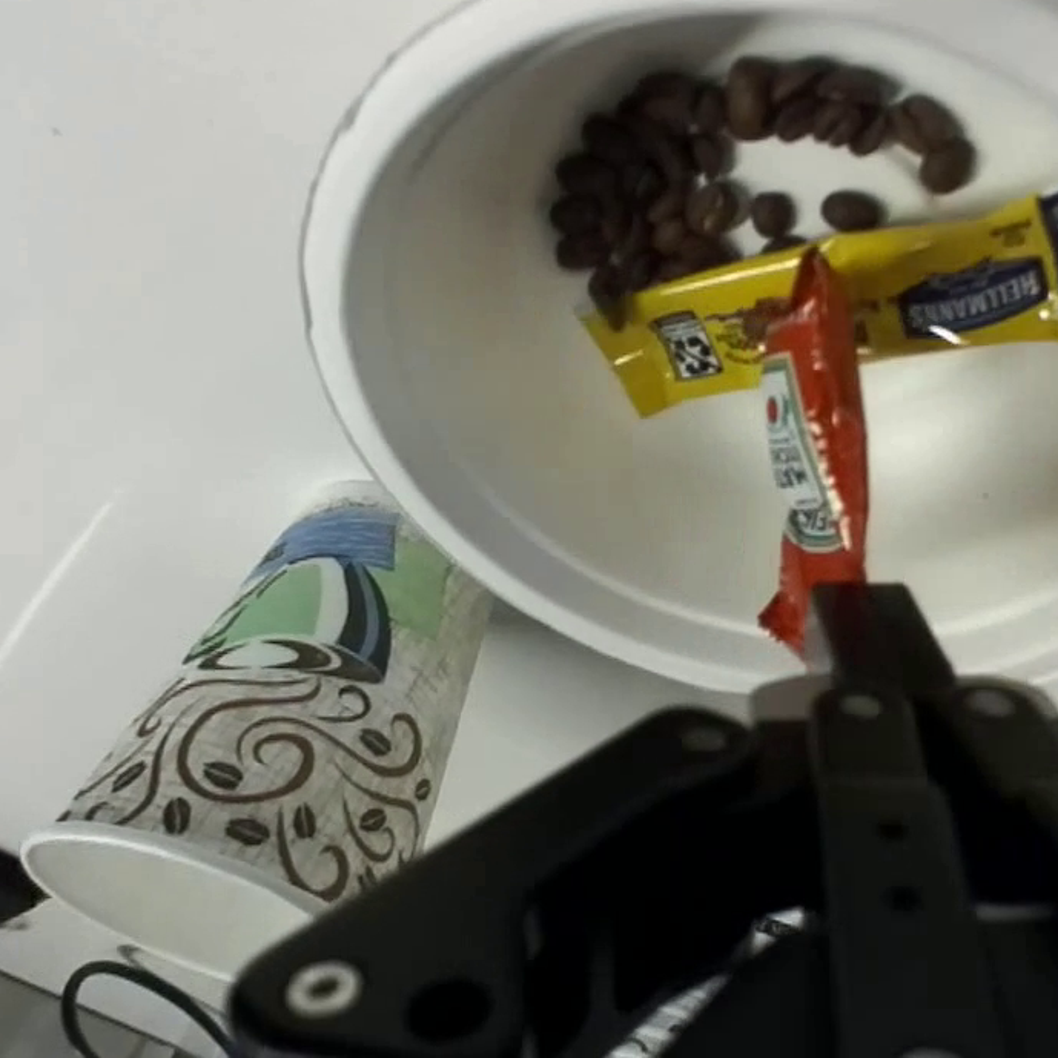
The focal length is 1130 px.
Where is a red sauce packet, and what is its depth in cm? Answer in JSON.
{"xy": [828, 429], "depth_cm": 17.1}
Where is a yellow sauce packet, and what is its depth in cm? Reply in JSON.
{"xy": [981, 292], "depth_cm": 18.9}
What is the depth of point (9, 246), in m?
0.27
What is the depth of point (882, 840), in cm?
9.6
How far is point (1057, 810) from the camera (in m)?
0.10
